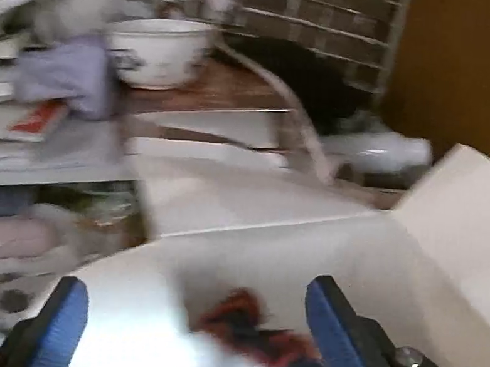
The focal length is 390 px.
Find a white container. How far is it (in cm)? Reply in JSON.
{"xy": [155, 54], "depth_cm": 35.3}
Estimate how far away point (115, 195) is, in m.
0.42
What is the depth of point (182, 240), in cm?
19.5
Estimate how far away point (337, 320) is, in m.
0.09
